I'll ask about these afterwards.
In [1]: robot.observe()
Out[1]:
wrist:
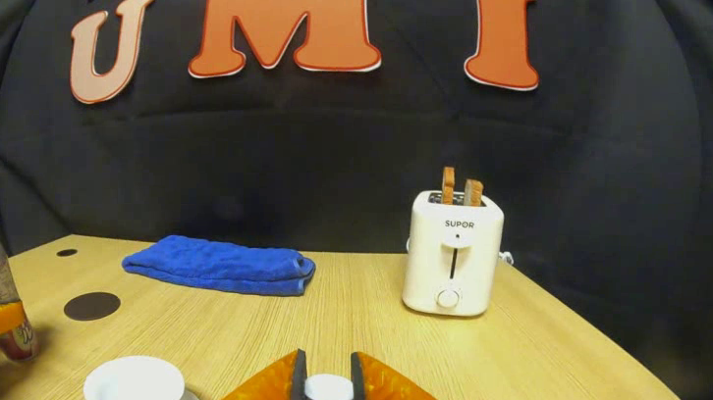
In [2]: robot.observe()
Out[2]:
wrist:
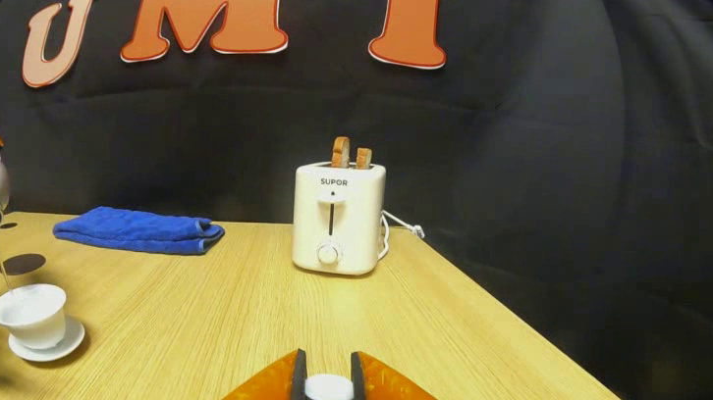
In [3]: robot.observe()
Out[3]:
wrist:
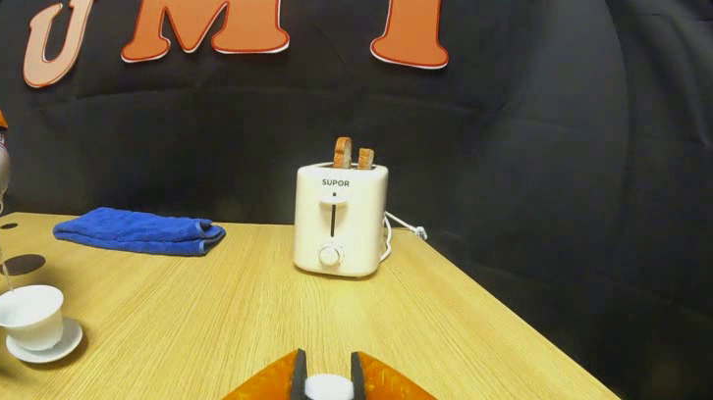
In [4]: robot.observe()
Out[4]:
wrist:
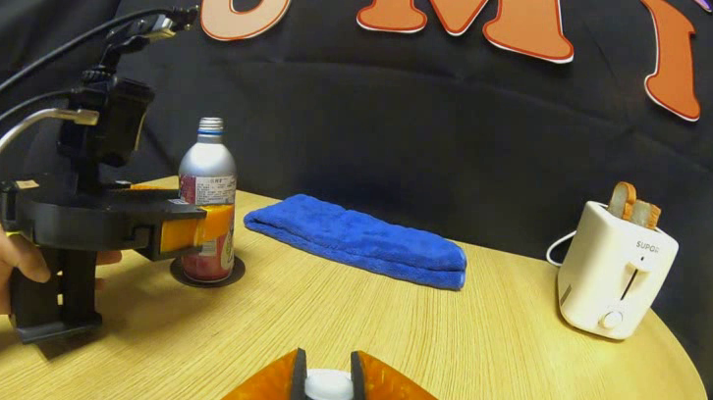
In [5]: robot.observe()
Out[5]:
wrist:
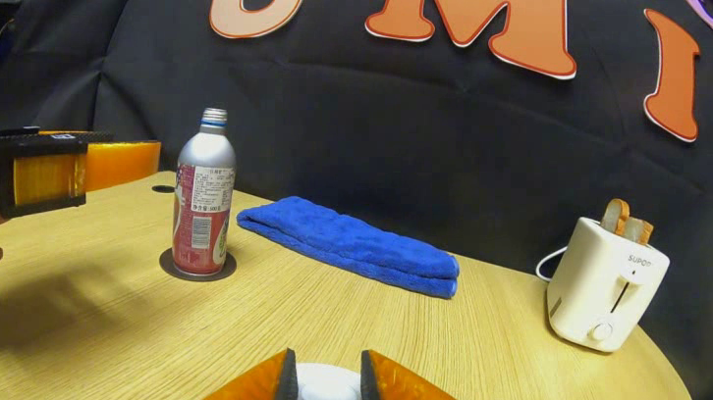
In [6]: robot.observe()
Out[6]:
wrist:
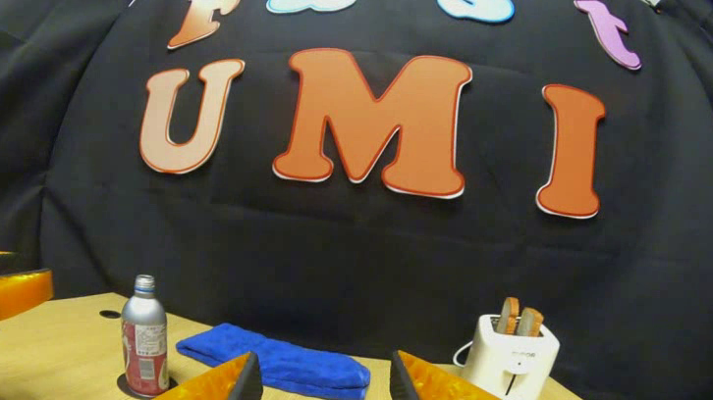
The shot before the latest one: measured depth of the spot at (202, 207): 11 inches.
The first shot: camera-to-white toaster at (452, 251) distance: 15 inches.
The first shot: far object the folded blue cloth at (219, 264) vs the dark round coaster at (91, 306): The folded blue cloth.
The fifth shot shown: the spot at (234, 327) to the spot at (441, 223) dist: 17 inches.
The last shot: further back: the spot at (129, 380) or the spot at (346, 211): The spot at (346, 211).
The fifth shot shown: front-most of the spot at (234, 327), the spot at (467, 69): The spot at (234, 327).
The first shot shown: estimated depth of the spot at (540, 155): 23 inches.
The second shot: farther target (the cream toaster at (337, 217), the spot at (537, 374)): The cream toaster at (337, 217).
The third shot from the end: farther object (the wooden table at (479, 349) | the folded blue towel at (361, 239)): The folded blue towel.
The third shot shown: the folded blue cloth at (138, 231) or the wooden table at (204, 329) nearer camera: The wooden table.
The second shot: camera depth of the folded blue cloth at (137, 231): 18 inches.
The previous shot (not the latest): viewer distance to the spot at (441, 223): 23 inches.
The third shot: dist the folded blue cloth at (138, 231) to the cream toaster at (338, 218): 15 inches.
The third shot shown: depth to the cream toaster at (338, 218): 17 inches.
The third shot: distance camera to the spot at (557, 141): 22 inches.
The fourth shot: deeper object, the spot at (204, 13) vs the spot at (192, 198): The spot at (204, 13).
